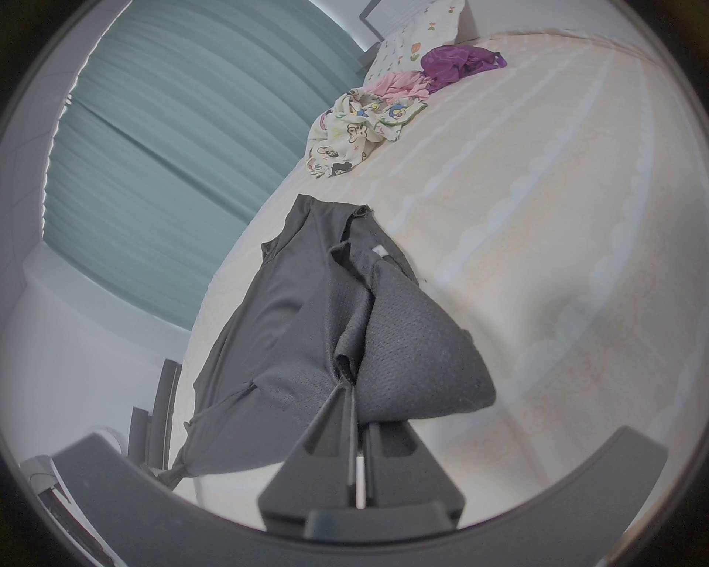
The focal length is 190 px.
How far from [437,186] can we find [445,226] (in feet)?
0.173

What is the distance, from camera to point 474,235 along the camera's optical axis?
11.5 cm

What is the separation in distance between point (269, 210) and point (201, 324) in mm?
639

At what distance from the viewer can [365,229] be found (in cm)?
19.3

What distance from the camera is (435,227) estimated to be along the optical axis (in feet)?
0.462

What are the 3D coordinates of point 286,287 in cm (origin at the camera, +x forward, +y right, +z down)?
(25.6, -9.3, 0.5)

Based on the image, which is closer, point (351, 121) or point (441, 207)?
point (441, 207)

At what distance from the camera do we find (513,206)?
101mm

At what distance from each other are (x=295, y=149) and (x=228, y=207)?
0.699m

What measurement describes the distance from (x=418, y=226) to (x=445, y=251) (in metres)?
0.038

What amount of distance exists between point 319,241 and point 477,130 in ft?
0.760

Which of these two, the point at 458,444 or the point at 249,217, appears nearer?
the point at 458,444

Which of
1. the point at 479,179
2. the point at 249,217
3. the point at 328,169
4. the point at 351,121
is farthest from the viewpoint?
the point at 249,217

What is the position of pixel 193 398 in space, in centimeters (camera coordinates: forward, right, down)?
(40.0, -46.6, 33.1)

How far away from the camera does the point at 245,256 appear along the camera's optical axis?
0.622 m

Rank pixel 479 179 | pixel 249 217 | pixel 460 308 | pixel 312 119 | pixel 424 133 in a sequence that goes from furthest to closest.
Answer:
pixel 249 217 > pixel 312 119 > pixel 424 133 > pixel 479 179 > pixel 460 308

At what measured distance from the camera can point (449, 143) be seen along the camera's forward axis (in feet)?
0.570

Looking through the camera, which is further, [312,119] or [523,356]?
[312,119]

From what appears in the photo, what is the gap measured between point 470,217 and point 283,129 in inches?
61.34

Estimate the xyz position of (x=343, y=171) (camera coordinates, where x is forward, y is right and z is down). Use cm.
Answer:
(33.3, -2.0, -21.4)

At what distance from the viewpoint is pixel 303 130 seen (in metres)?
1.146

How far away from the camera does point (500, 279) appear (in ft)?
0.304

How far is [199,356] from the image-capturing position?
51.5 centimetres
